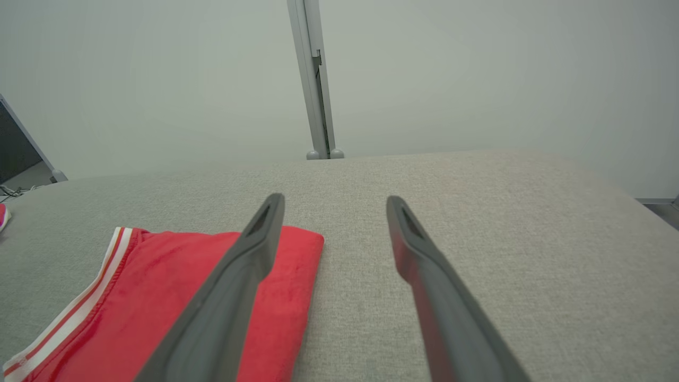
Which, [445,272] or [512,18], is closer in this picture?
[445,272]

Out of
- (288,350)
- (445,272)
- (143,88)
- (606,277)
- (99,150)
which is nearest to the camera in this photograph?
(445,272)

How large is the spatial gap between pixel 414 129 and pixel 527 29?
30.4 centimetres

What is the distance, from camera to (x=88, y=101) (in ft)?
2.41

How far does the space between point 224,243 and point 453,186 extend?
27.4 centimetres

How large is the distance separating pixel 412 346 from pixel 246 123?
684 millimetres

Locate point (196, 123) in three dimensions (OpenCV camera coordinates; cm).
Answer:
(-40.4, -18.4, 73.8)

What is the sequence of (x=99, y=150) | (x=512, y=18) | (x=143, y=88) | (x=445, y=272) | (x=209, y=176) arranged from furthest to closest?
(x=99, y=150)
(x=143, y=88)
(x=512, y=18)
(x=209, y=176)
(x=445, y=272)

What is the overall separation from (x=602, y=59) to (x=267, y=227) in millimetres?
801

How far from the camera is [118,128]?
30.63 inches

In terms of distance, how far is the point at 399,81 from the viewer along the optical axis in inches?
24.29

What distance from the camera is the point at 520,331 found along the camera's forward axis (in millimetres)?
181

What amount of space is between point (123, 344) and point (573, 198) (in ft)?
1.49

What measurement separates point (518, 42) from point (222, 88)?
700mm

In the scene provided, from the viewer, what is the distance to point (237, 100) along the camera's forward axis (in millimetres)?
687

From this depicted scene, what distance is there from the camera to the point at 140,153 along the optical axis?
0.82m

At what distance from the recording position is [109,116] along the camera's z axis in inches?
29.88

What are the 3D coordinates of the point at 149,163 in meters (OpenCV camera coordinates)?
(-0.613, -0.080, 0.838)

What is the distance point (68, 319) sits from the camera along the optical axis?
0.20 meters

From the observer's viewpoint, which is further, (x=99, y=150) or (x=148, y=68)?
(x=99, y=150)

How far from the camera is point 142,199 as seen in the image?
390mm

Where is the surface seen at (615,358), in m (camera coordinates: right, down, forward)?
(0.185, 0.115, 0.159)

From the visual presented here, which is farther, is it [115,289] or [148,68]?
[148,68]
